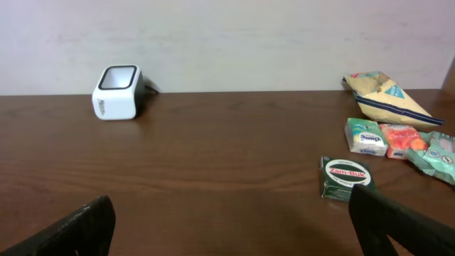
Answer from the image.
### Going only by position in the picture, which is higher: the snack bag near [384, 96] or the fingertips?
The snack bag near [384, 96].

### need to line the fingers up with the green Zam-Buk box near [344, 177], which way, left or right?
right

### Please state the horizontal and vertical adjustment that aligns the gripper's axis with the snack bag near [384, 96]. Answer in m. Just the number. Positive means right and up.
(0.282, -0.048)

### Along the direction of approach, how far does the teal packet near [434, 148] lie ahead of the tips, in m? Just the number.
0.231

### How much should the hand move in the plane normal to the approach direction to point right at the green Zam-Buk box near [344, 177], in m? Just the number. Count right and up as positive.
(0.156, -0.115)

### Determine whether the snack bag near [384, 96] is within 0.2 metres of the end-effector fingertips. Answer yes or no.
No.

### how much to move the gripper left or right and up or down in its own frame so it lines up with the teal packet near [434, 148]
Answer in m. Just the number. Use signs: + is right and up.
(0.314, -0.101)

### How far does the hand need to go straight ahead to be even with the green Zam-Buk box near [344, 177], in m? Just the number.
0.178

